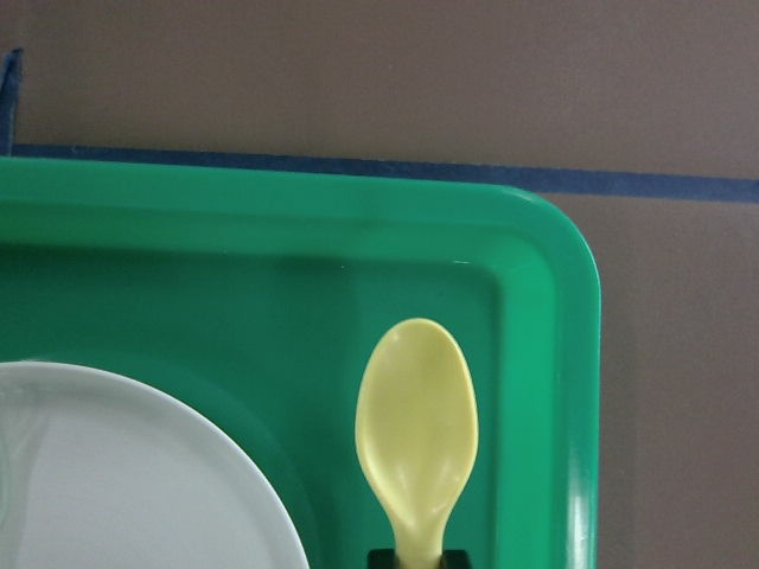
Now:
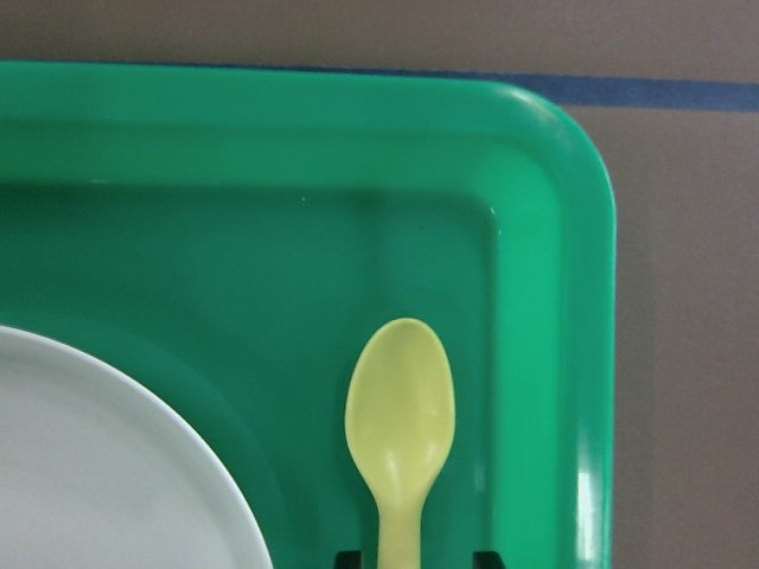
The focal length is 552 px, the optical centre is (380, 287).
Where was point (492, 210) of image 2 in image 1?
[498, 281]
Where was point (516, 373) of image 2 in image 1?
[516, 420]
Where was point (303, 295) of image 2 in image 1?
[338, 349]
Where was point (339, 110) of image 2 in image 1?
[376, 207]
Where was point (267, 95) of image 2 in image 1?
[319, 194]
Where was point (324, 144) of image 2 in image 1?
[362, 230]
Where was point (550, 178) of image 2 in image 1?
[545, 262]
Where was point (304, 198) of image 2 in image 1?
[342, 268]
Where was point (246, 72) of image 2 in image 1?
[303, 177]
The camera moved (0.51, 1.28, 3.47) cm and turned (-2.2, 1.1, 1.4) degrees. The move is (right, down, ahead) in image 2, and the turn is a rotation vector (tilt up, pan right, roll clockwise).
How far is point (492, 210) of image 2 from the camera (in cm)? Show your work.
Match in image 1: (498, 281)
Lens distortion: small
Corrected for the turn = (498, 281) rotated by (2.2, -1.1, -1.4) degrees = (487, 257)
Shift in y = 257 - 210 = 47 px
Pixels from centre = 257 - 287 = -30 px
Depth = (focal length × move down - pixels from centre × move ahead) / shift = (552 × 1.28 - (-30) × 3.47) / 47 = (706.56 - (-104.1)) / 47 = 810.66 / 47 = 17.2 cm
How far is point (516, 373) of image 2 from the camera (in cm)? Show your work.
Match in image 1: (516, 420)
Lens distortion: small
Corrected for the turn = (516, 420) rotated by (2.2, -1.1, -1.4) degrees = (507, 394)
Shift in y = 394 - 373 = 21 px
Pixels from centre = 394 - 287 = 107 px
Depth = (focal length × move down - pixels from centre × move ahead) / shift = (552 × 1.28 - 107 × 3.47) / 21 = (706.56 - 371.29) / 21 = 335.27 / 21 = 16.0 cm
